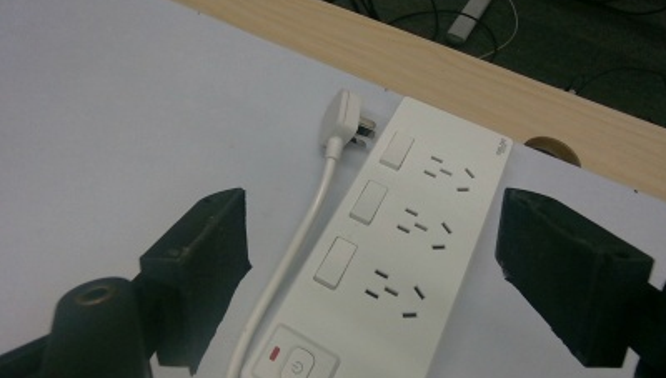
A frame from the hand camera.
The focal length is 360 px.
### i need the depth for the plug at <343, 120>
24.8 cm

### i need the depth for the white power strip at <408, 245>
21.7 cm

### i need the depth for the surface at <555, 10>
129.3 cm

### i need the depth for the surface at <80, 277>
23.2 cm

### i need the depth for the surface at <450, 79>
33.9 cm

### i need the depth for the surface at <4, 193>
25.9 cm

